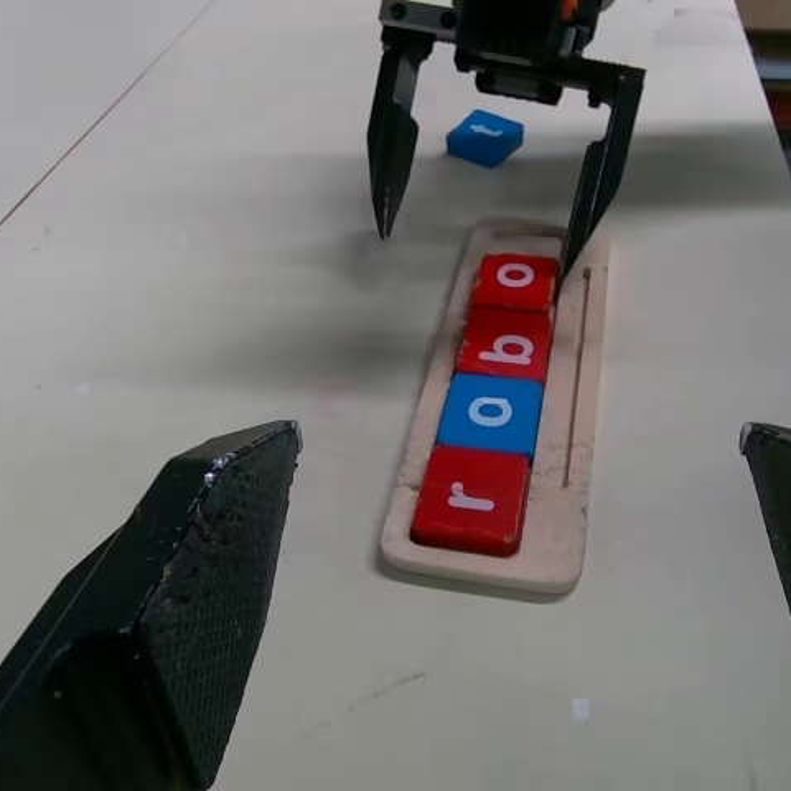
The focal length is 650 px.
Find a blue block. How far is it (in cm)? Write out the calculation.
Location: (486, 139)
Edge pixels: (455, 128), (516, 149)
Size in pixels = √((516 − 455)² + (149 − 128)²) = 65 px
Real size ≈ 3.3 cm
Distance = focal length × real size / size in pixels = 650 × 3.3 / 65 = 33.0 cm
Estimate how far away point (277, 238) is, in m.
0.291
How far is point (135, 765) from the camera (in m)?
0.061
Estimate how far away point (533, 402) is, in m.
0.214
